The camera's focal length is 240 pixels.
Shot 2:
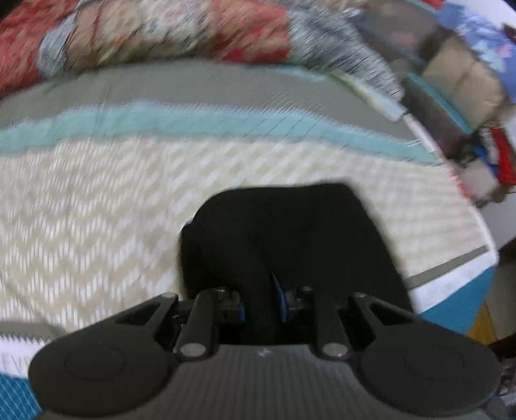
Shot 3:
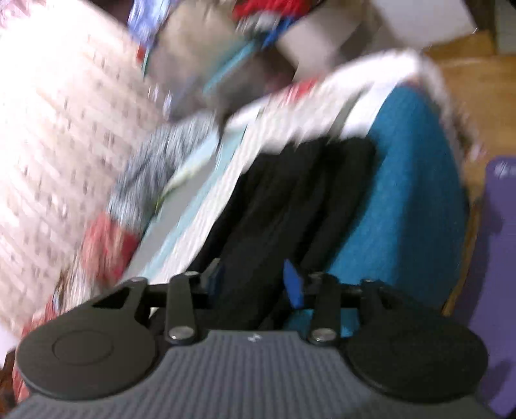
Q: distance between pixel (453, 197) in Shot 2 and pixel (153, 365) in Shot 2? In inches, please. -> The vector from pixel (453, 197) in Shot 2 to pixel (153, 365) in Shot 2 has a length of 28.2 in.
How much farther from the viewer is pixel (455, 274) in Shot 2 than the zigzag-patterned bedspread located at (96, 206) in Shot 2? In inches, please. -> From the camera, pixel (455, 274) in Shot 2 is more distant than the zigzag-patterned bedspread located at (96, 206) in Shot 2 by 4.8 in.
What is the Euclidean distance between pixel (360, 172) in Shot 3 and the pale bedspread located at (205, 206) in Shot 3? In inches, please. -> As the crow flies, pixel (360, 172) in Shot 3 to the pale bedspread located at (205, 206) in Shot 3 is 13.3 in.
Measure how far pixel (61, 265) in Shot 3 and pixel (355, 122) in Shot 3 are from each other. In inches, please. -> Taking depth into account, pixel (61, 265) in Shot 3 and pixel (355, 122) in Shot 3 are 61.9 in apart.
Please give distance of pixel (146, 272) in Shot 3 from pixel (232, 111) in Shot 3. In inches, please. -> From pixel (146, 272) in Shot 3 to pixel (232, 111) in Shot 3 it is 21.2 in.
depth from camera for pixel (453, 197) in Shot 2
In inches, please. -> From where the picture was taken, pixel (453, 197) in Shot 2 is about 19.9 in away.
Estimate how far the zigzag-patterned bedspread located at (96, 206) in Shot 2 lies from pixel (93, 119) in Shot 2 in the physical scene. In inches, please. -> The actual distance between pixel (93, 119) in Shot 2 and the zigzag-patterned bedspread located at (96, 206) in Shot 2 is close to 7.2 in.
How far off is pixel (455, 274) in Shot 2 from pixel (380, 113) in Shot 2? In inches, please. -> Taking depth into account, pixel (380, 113) in Shot 2 and pixel (455, 274) in Shot 2 are 19.5 in apart.
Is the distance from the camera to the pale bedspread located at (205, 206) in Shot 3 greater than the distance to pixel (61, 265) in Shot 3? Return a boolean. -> false
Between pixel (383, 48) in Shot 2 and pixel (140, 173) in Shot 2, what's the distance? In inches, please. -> The distance of pixel (383, 48) in Shot 2 from pixel (140, 173) in Shot 2 is about 45.5 in.
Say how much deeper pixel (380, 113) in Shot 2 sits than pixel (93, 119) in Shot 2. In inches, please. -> How much farther pixel (380, 113) in Shot 2 is than pixel (93, 119) in Shot 2 from the camera: 12.5 in.
